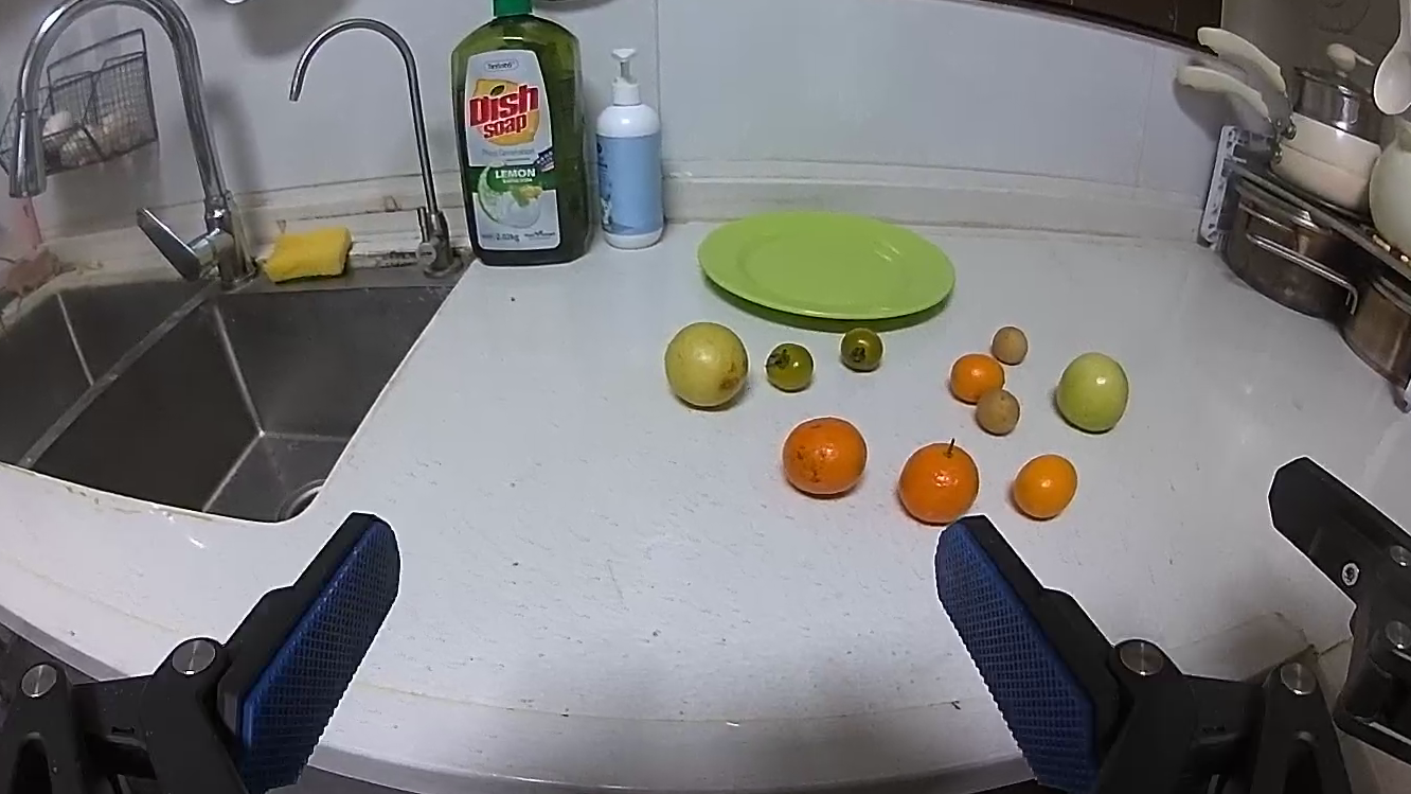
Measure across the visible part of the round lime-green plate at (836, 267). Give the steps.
Actual size ≈ 22.1 cm
Opposite edges: (698, 256), (953, 275)
Size in the image = √((953 - 698)² + (275 - 256)²) = 256 px
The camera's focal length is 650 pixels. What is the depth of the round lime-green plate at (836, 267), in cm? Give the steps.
Distance = focal length · actual size / size in the image = 650 · 22.1 / 256 = 56.1 cm
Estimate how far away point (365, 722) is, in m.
0.205
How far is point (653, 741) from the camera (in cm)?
20.7
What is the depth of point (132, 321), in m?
0.644
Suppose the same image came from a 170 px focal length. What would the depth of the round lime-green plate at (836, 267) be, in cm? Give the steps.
Distance = focal length · actual size / size in the image = 170 · 22.1 / 256 = 14.7 cm
